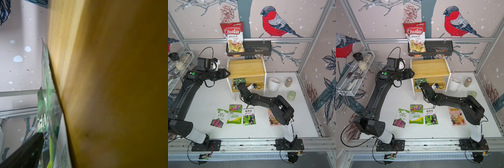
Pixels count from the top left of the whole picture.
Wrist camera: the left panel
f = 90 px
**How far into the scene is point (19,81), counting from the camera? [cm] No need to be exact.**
It's 48cm away.

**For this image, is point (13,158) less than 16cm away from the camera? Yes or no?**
Yes

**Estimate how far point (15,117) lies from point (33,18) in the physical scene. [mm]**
approx 529mm

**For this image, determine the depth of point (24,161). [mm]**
Maybe 72mm.

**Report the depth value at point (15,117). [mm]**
It's about 582mm away.

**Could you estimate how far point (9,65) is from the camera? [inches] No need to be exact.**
Looks like 16in.

